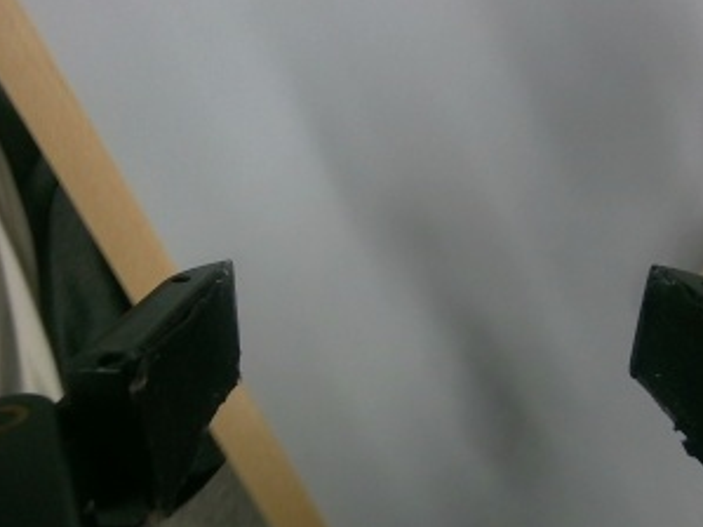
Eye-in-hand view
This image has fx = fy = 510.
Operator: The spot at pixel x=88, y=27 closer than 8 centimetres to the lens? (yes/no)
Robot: no
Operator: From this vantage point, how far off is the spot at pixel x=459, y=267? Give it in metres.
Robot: roughly 0.173 metres
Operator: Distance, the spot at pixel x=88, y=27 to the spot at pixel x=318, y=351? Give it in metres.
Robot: roughly 0.136 metres
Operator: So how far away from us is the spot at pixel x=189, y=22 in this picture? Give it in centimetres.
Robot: roughly 17.3 centimetres
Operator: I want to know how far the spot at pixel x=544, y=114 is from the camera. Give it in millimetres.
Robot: roughly 162 millimetres
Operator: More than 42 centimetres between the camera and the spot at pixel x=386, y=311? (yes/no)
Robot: no
